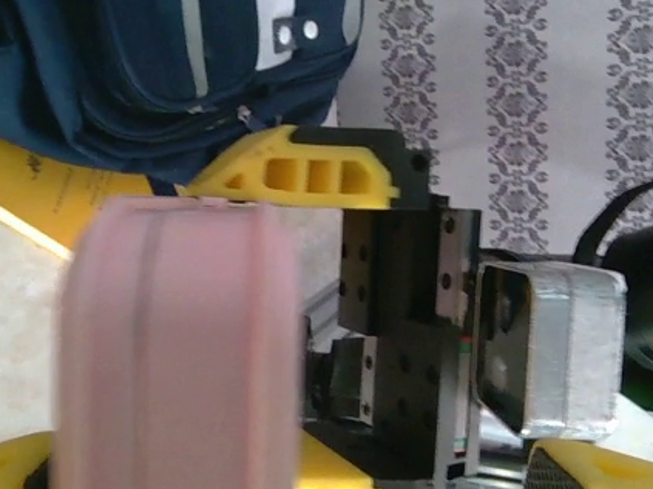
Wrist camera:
Pixel (203, 145) or pixel (43, 264): which one is farther away from the camera? Answer in JSON.
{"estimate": "pixel (203, 145)"}
What's the camera's distance to pixel (6, 367), in cm? Answer in JSON.
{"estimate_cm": 32.8}
If I'm looking through this camera, how far away is pixel (31, 239), in cm? Answer in JSON.
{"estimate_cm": 34.1}
Say whether pixel (400, 67) sits closer to the lens than pixel (436, 210) does. Answer in JSON.
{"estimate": false}
Is pixel (25, 421) more than 20 cm from where the picture was taken? Answer in JSON.
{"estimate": true}
how far between pixel (25, 421) and pixel (400, 67)
[cm] Answer in JSON.
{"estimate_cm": 61.6}
